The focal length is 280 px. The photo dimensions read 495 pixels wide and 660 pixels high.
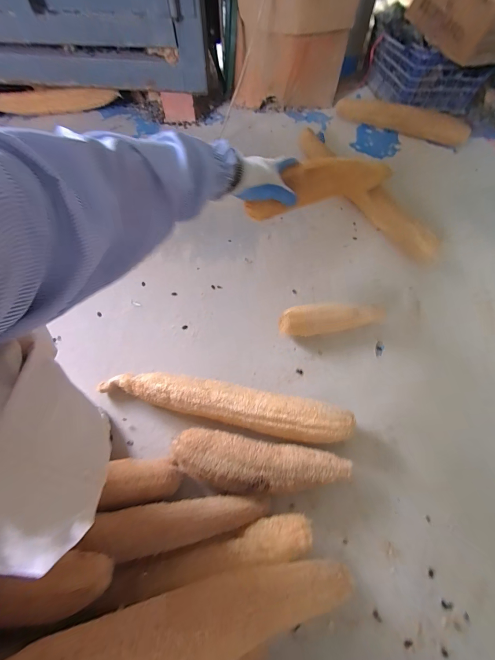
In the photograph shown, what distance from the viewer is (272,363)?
0.594m

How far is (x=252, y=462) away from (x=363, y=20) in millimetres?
1651

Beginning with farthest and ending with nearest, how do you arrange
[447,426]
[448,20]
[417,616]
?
1. [448,20]
2. [447,426]
3. [417,616]

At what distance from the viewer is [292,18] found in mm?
789

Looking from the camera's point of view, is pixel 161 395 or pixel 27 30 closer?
pixel 161 395

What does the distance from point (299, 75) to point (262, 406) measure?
110.5 cm

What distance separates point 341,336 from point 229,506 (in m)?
0.404

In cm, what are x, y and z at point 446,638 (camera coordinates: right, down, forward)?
(29.8, 46.1, 41.1)

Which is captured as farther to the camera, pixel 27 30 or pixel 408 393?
pixel 27 30

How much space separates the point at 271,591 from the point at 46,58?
1.442m

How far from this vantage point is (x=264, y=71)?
3.015 ft

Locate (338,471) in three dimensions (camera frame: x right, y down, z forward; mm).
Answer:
(147, 228, 445)

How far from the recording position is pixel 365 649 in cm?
40.5

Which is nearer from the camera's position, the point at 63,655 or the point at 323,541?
the point at 63,655

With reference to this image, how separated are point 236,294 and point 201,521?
45.7 cm

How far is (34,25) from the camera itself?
822mm

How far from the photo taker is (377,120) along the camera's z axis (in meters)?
0.991

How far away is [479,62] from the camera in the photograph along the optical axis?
84.6 cm

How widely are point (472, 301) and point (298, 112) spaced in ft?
2.975

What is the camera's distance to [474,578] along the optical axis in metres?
0.439

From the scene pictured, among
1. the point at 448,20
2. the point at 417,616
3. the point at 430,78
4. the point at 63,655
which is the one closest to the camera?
the point at 63,655

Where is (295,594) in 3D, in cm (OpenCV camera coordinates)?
(4.9, 27.2, 28.3)

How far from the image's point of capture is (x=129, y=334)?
617 mm
